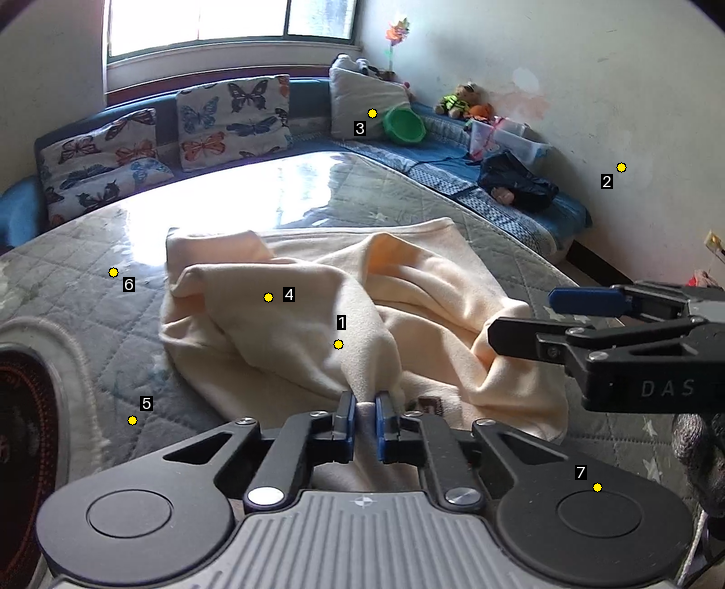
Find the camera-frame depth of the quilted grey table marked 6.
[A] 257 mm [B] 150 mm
[A]
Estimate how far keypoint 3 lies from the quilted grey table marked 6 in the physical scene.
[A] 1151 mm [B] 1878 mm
[B]
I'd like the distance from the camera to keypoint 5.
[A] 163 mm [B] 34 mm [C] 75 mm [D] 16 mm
[A]
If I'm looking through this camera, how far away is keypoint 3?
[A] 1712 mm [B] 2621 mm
[A]
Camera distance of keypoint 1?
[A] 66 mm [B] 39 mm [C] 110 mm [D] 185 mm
[D]
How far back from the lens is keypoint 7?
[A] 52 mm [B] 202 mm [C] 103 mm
[A]
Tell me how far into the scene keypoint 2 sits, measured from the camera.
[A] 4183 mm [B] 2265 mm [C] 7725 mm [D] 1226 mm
[D]
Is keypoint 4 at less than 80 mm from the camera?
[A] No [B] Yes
[A]
